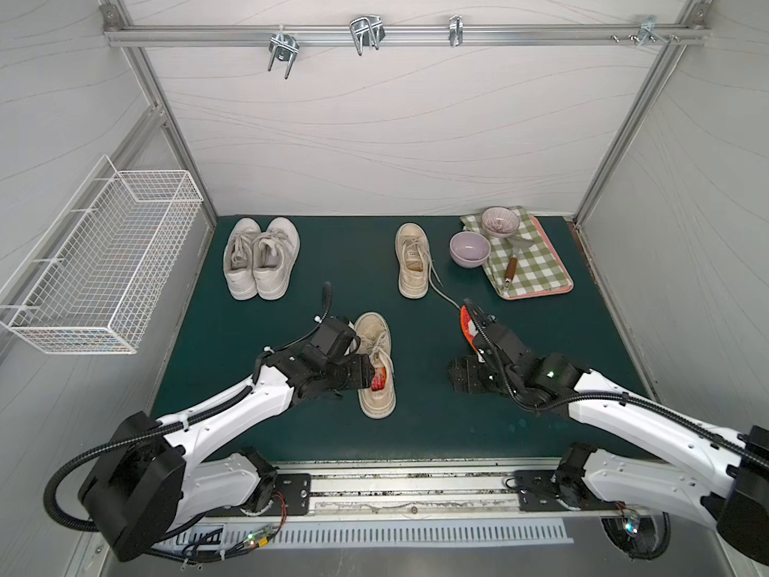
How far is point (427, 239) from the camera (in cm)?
114.7
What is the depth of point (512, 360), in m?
0.60
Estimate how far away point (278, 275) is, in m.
1.00
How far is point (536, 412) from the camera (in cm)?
55.9
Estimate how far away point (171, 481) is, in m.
0.40
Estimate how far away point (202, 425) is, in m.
0.47
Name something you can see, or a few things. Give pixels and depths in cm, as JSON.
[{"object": "white sneaker", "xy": [276, 250], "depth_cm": 103.7}, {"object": "beige sneaker with red insole", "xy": [411, 240], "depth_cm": 107.9}, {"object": "white sneaker", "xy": [238, 260], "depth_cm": 104.0}, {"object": "wooden handled metal spatula", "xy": [518, 245], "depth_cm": 113.6}, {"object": "lilac ceramic bowl", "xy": [468, 249], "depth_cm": 112.5}, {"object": "green white checkered cloth", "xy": [529, 271], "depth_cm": 110.2}]
